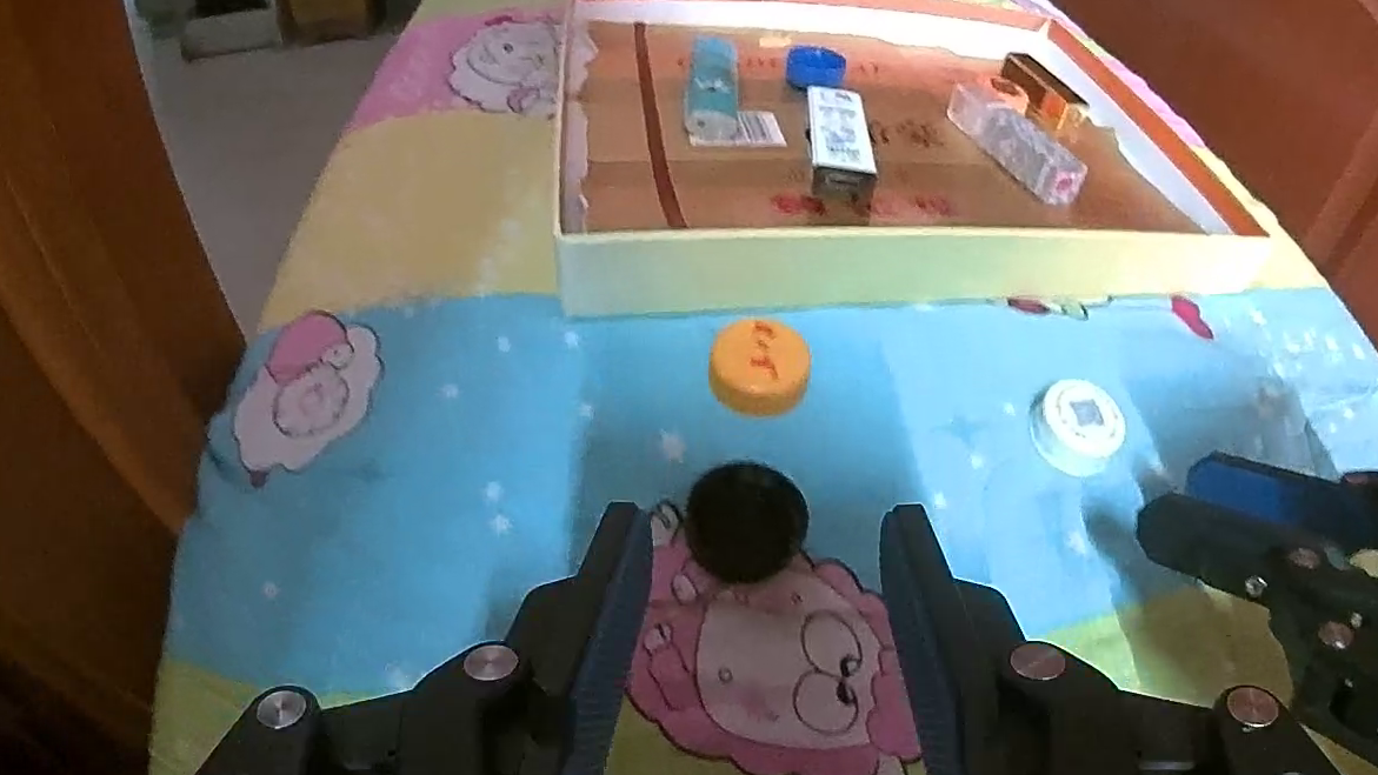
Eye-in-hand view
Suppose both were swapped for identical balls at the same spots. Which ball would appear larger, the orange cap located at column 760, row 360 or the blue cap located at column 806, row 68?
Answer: The orange cap
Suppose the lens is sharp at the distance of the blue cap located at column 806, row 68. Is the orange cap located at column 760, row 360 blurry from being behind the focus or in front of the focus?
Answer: In front of the focus
